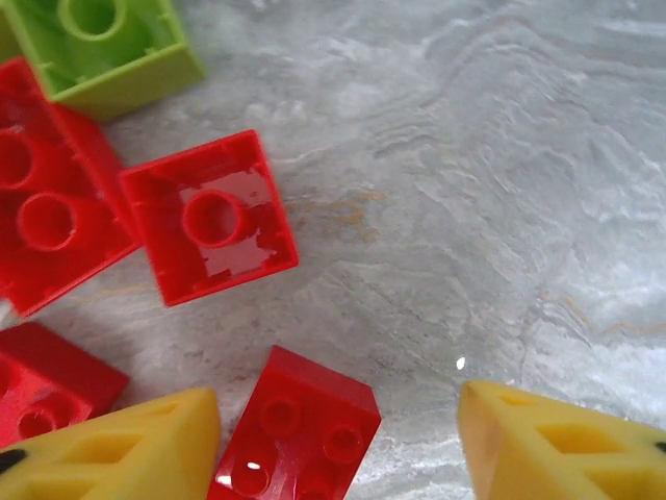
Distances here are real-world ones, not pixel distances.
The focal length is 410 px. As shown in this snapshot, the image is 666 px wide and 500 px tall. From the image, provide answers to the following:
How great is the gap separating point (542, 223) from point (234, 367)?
0.10 metres

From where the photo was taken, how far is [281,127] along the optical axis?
0.368 ft

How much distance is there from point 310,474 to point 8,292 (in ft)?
0.26

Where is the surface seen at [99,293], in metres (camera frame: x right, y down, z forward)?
(-0.065, 0.012, 0.112)

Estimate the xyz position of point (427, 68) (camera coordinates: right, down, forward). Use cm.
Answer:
(2.6, -5.1, 11.3)

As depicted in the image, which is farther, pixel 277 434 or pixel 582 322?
pixel 582 322

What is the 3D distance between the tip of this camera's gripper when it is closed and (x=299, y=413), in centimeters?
1.0

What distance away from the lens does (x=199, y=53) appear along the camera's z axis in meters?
0.11

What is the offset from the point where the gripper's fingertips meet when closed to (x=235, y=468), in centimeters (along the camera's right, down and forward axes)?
(-2.5, 1.7, 0.5)

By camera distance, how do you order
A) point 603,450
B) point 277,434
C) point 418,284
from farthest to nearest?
point 418,284 → point 277,434 → point 603,450

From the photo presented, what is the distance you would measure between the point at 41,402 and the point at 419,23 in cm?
13.7

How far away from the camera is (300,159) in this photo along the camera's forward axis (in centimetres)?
11.3

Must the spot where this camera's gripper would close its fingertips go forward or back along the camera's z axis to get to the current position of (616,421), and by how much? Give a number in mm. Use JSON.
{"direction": "back", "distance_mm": 24}

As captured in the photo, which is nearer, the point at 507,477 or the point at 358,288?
the point at 507,477

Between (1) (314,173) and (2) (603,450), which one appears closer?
(2) (603,450)

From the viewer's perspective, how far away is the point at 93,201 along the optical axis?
3.69 inches

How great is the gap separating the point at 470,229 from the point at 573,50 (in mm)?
59

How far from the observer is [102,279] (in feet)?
0.37

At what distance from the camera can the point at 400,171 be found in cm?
11.5

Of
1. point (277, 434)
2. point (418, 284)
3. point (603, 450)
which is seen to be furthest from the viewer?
point (418, 284)

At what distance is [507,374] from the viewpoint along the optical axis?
120mm

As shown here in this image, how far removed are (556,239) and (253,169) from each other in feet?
0.29

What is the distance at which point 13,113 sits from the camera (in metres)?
0.09

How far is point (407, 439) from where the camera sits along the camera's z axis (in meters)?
0.12

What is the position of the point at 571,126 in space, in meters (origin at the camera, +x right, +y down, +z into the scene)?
(0.068, -0.036, 0.116)

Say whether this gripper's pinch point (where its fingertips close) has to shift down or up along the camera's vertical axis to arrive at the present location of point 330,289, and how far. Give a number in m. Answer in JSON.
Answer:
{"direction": "up", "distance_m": 0.024}

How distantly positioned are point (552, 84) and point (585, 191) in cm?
3.2
